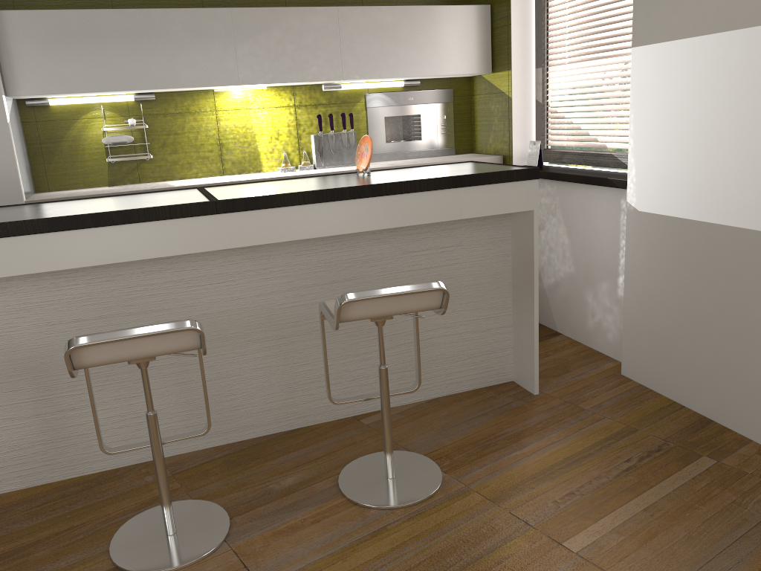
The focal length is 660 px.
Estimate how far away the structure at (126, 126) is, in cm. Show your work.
Edge pixels: (140, 102), (140, 160)
Physical size ≈ 34.9 cm
Size in pixels = 160 − 102 = 58 px
Distance from the camera = focal length × physical size ÷ size in pixels = 660 × 34.9 ÷ 58 = 397.1 cm
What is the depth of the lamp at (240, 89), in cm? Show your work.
Edge pixels: (213, 89), (268, 88)
Physical size ≈ 35.0 cm
Size in pixels = √((268 − 213)² + (89 − 88)²) = 55 px
Distance from the camera = focal length × physical size ÷ size in pixels = 660 × 35.0 ÷ 55 = 420.0 cm
